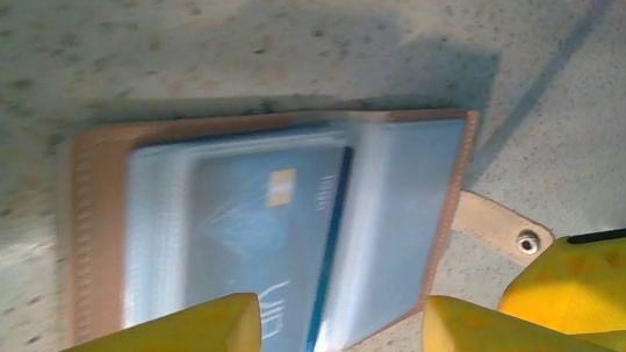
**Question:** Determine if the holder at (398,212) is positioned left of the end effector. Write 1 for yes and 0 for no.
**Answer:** 0

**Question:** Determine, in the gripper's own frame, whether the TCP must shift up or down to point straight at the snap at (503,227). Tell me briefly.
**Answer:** It's down.

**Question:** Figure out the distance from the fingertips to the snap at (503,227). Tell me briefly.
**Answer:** Around 14.0 cm, I'd say.

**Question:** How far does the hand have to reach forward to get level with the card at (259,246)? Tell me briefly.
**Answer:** The card at (259,246): 3.4 cm.

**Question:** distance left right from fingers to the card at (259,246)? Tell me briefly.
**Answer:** Roughly 2.3 cm left for the card at (259,246).

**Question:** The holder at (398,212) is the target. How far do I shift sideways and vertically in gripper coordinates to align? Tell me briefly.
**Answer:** It's 2.2 cm right and 2.7 cm down.

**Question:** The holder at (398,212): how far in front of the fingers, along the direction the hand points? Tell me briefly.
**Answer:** It's 7.8 cm.

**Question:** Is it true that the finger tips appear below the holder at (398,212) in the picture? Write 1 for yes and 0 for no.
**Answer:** 1.

